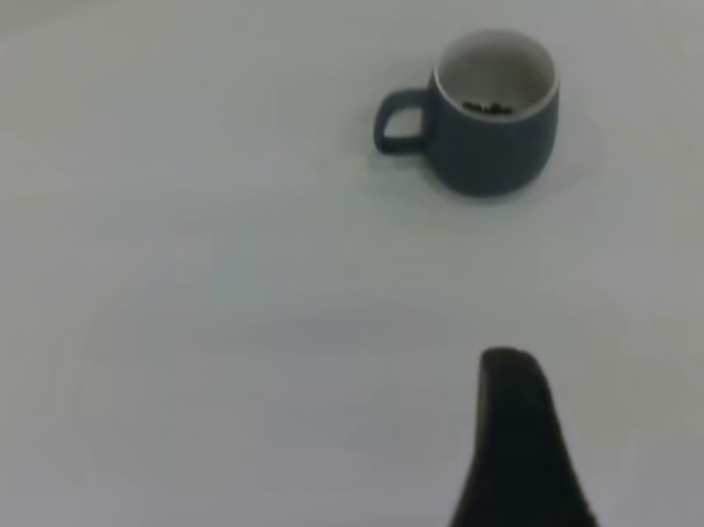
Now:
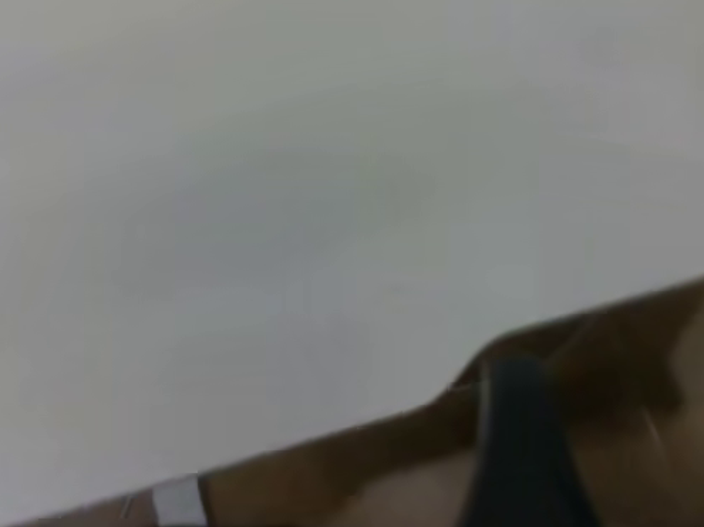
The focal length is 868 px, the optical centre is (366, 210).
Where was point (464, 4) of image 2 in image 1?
[604, 263]
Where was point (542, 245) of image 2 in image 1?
[640, 506]
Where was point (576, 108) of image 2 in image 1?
[695, 382]
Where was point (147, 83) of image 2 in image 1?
[313, 271]
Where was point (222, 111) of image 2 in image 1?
[371, 309]
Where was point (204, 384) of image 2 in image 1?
out of view
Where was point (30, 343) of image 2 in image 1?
[160, 477]
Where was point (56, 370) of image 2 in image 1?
[175, 508]
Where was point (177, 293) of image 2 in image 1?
[294, 464]
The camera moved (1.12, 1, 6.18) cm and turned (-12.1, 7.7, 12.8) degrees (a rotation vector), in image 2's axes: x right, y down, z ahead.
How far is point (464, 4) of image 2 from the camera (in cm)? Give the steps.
In image 1: (604, 263)
Lens distortion: small
With the camera's turn undone = (604, 263) rotated by (12.1, -7.7, -12.8) degrees = (471, 40)
Parallax in y = 40 − 4 = 36 px
Pixels from centre = 40 − 210 = -170 px
Depth = (focal length × move down − pixels from centre × move ahead) / parallax = (868 × 1 − (-170) × 6.18) / 36 = (868 − (-1050.6)) / 36 = 1918.6 / 36 = 53.3 cm
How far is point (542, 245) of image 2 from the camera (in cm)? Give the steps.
In image 1: (640, 506)
Lens distortion: small
With the camera's turn undone = (640, 506) rotated by (12.1, -7.7, -12.8) degrees = (543, 257)
Parallax in y = 257 − 245 = 12 px
Pixels from centre = 257 − 210 = 47 px
Depth = (focal length × move down − pixels from centre × move ahead) / parallax = (868 × 1 − 47 × 6.18) / 12 = (868 − 290.46) / 12 = 577.54 / 12 = 48.1 cm
